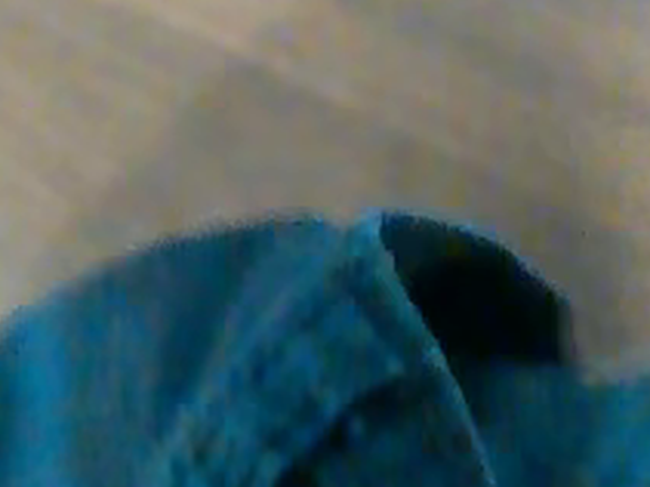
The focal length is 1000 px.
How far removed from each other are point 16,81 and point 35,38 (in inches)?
0.84

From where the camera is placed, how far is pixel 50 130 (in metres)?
0.42

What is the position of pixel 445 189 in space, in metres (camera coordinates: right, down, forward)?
(0.040, -0.018, 0.353)

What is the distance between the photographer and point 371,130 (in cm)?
36.8

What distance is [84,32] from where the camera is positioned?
42.7 cm

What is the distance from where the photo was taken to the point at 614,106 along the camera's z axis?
0.34 meters

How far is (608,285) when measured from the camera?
12.83 inches

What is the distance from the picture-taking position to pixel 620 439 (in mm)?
308

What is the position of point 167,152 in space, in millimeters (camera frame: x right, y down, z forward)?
(-63, -36, 395)

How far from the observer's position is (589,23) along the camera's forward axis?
13.88 inches

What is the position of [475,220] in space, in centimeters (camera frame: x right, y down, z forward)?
(5.0, -0.8, 34.6)

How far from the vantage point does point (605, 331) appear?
322mm

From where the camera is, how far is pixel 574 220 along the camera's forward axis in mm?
335
